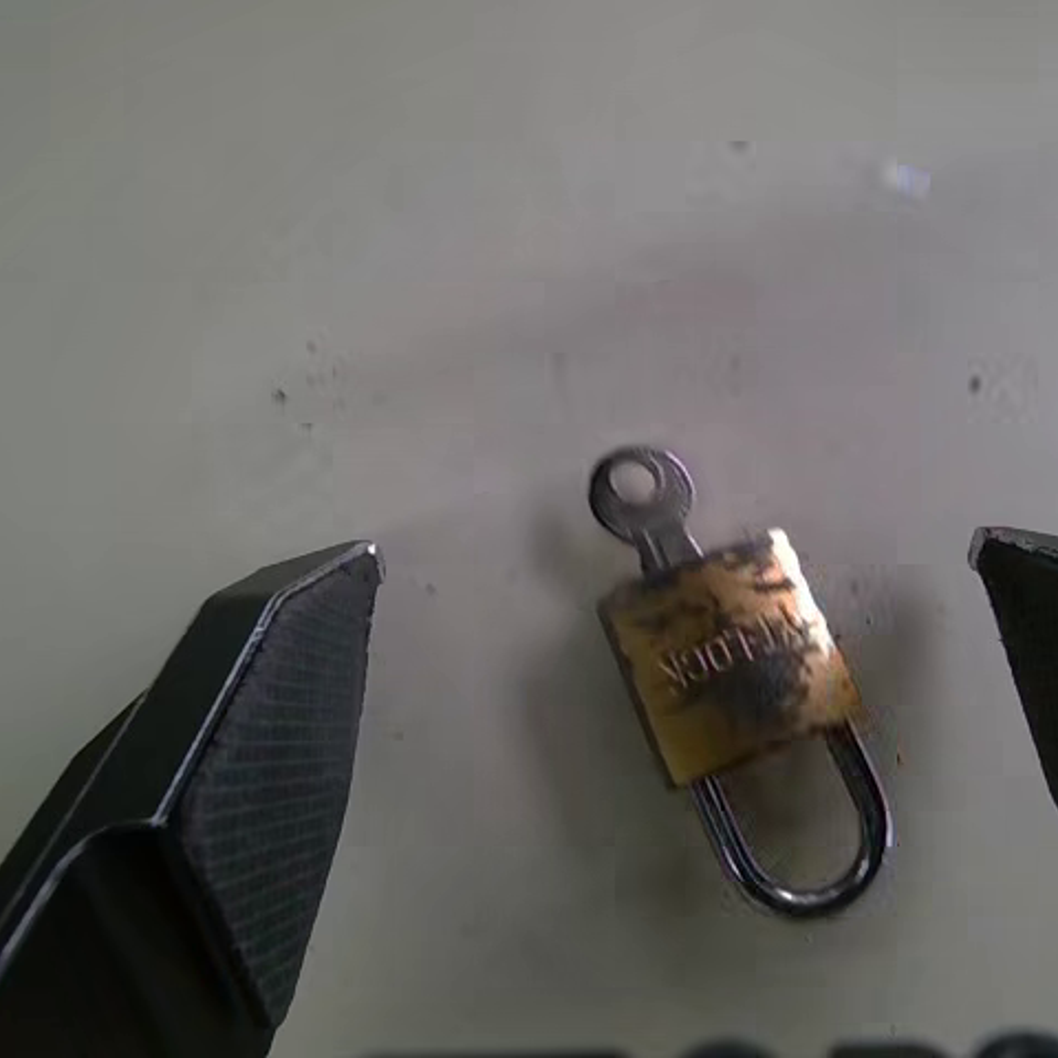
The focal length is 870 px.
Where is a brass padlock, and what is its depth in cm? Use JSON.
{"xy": [730, 660], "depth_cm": 9.4}
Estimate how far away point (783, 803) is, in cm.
9.8
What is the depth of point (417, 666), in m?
0.104
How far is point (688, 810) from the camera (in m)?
0.098
